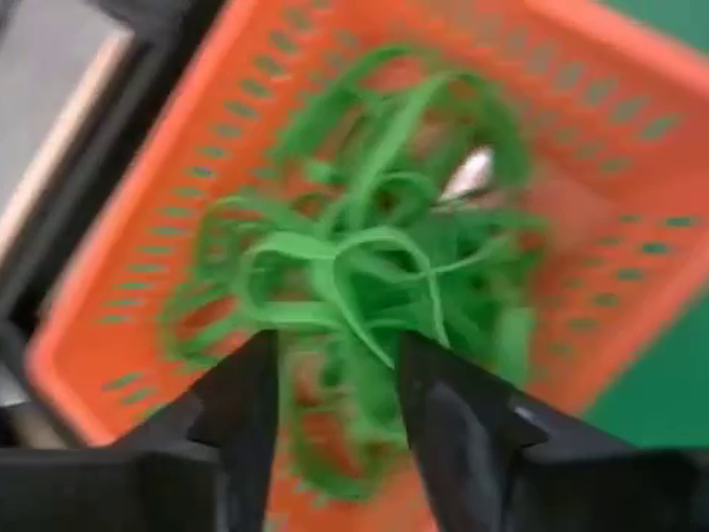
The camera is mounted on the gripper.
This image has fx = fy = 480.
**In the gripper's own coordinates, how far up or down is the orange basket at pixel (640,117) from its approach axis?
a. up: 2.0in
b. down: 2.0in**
a

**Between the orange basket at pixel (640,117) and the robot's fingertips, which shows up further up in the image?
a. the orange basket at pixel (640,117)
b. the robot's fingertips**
a

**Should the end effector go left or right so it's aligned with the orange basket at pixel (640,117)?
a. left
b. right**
b

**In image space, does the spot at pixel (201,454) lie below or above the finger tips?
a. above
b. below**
b

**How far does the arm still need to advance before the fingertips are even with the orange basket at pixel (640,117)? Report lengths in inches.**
0.4in

